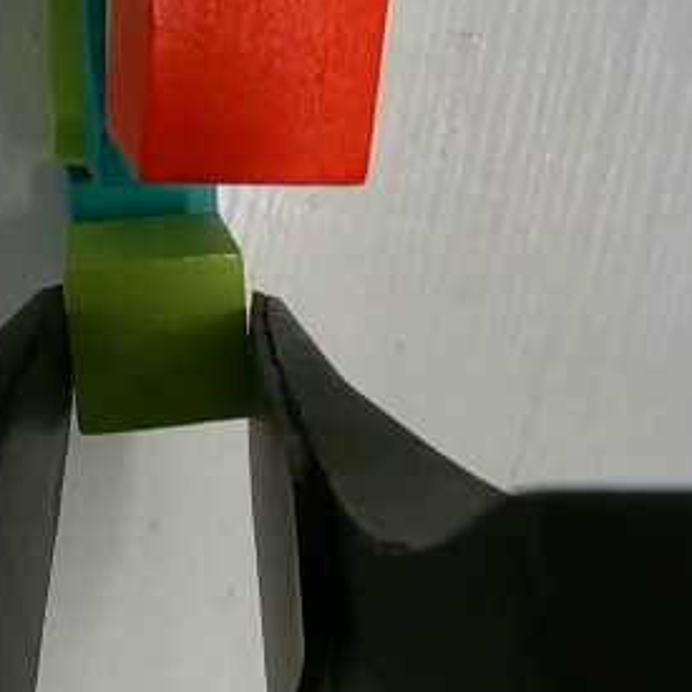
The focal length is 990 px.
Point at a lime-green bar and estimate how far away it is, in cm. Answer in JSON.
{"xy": [157, 295], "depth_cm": 13.7}
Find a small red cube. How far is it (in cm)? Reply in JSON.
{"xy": [245, 36], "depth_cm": 9.6}
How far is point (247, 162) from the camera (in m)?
0.100
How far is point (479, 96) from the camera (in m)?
0.203
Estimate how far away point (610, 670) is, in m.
0.031
